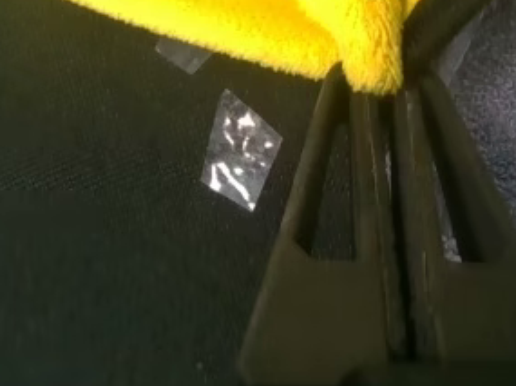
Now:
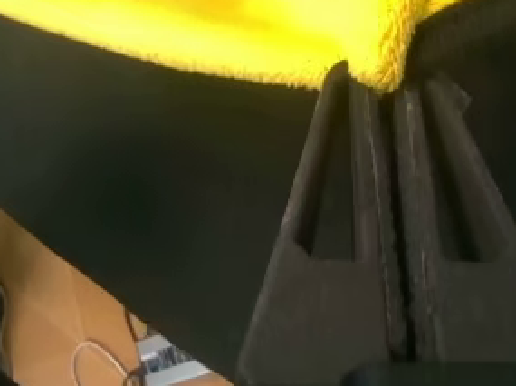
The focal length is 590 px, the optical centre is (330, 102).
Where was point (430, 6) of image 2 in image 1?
moved
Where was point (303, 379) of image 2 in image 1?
on the gripper
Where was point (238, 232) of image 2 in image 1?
out of view
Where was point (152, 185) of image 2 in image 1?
out of view
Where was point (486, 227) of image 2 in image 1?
on the gripper
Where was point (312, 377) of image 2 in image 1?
on the gripper
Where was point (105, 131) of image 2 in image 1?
out of view
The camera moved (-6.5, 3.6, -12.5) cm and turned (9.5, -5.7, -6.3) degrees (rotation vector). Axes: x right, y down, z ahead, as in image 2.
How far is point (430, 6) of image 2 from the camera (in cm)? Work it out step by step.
Same point in image 1: it moved, so can't triangulate
Depth ≈ 12.6 cm
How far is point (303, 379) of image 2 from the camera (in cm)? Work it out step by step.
Same point in image 1: it moves with the camera, so can't triangulate
Depth ≈ 7.1 cm
